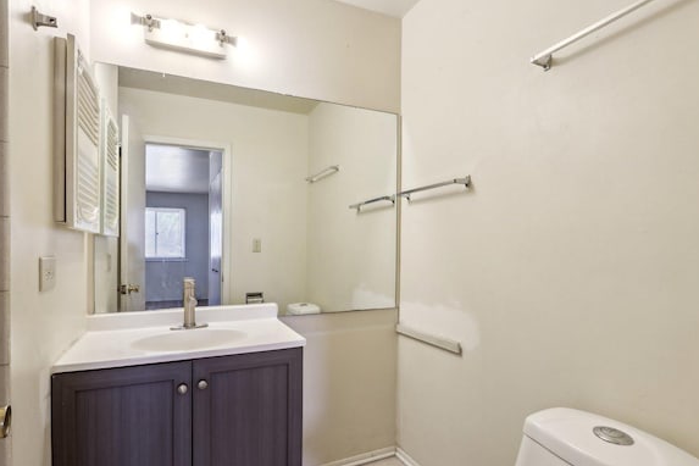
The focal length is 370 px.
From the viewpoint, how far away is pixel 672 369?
0.99m

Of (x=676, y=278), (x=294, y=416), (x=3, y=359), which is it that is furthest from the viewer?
(x=294, y=416)

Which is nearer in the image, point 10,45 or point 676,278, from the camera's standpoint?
point 10,45

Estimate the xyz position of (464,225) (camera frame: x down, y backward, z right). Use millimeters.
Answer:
(-35, -1705, 520)

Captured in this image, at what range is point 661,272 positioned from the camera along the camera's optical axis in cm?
102

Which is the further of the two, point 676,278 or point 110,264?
point 110,264

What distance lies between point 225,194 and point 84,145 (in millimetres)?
712

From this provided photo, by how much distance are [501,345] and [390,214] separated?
3.16ft

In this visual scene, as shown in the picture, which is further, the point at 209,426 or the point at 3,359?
the point at 209,426

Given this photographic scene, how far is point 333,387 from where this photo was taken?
2019 mm

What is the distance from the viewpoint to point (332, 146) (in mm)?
2112

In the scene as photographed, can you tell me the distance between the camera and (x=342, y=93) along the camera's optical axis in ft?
6.82

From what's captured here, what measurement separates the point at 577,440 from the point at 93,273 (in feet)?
5.98

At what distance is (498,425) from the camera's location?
1.51m

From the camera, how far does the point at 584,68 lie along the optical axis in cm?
123

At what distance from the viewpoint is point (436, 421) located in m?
1.85

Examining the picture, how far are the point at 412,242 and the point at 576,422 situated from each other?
1.15 m

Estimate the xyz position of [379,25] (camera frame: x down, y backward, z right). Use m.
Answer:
(-1.19, -2.17, 0.17)

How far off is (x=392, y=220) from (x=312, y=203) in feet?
1.55

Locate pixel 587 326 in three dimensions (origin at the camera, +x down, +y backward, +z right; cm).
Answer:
(30, -120, 76)

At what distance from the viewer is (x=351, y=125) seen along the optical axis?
2.13m

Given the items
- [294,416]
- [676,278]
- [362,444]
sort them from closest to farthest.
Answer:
1. [676,278]
2. [294,416]
3. [362,444]

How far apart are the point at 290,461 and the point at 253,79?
1.74 m
